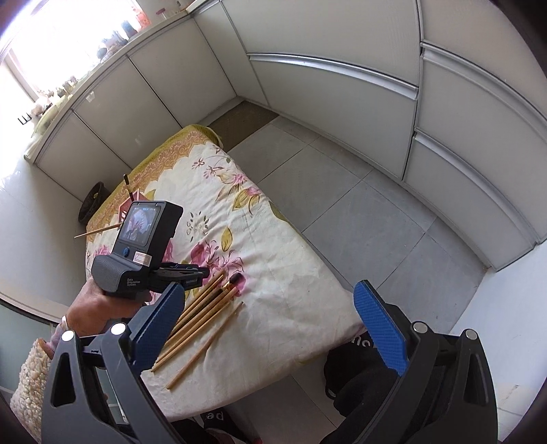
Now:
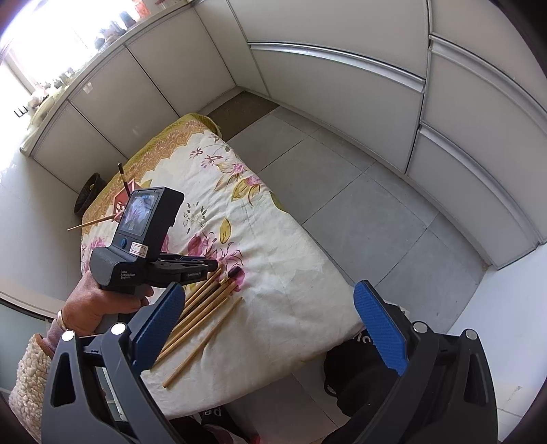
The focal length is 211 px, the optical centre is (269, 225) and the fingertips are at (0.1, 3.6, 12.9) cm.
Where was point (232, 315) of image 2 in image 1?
[233, 319]
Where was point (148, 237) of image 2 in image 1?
[152, 247]
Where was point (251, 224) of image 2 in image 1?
[251, 232]
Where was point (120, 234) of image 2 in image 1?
[121, 244]
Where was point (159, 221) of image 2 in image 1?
[161, 232]
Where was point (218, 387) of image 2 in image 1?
[219, 389]
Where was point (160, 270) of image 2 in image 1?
[161, 278]
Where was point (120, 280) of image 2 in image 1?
[126, 287]
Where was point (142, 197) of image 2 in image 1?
[143, 210]
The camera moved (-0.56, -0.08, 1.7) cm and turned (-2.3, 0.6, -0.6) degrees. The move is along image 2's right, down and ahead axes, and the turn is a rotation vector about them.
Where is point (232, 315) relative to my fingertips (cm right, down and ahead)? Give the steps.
Match in image 1: (233, 319)
Lens distortion: small
Corrected for the turn = (233, 319) rotated by (2.3, -0.6, 0.6) degrees = (230, 309)
Disparity in y = 309 - 315 = -6 px, too small to triangulate
Estimated depth: about 29.5 cm
Right of the camera: about -5.6 cm
Down from the camera: about 13.5 cm
From the fingertips = (right, down, depth) - fingertips = (-5.6, 13.5, 29.5) - (0.1, 3.6, 12.9) = (-5.7, 9.9, 16.6) cm
Between the fingers? no
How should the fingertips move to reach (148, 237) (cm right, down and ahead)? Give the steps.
Match in image 1: (152, 247)
Lens distortion: too large to triangulate
Estimated depth: about 17.8 cm
Right of the camera: about -11.6 cm
Down from the camera: about 1.1 cm
From the fingertips = (right, down, depth) - fingertips = (-11.6, 1.1, 17.8) - (0.1, 3.6, 12.9) = (-11.7, -2.5, 4.9) cm
Between the fingers? no
